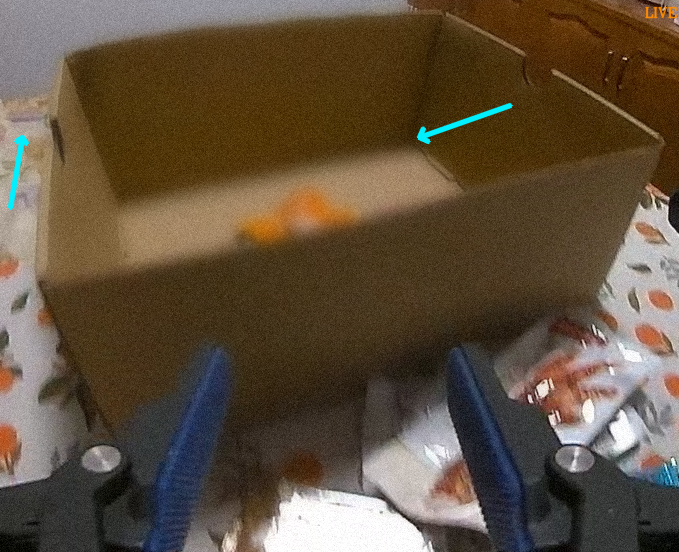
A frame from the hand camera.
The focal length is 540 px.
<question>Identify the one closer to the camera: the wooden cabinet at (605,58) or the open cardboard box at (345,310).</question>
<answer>open cardboard box</answer>
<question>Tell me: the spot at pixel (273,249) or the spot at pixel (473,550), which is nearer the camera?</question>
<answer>spot at pixel (273,249)</answer>
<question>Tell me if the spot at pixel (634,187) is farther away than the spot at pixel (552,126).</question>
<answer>nope</answer>
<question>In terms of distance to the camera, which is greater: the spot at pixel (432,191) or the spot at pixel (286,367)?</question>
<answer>spot at pixel (432,191)</answer>
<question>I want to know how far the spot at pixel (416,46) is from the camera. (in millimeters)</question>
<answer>409</answer>
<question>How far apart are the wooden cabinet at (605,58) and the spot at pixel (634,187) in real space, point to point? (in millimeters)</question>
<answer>1386</answer>
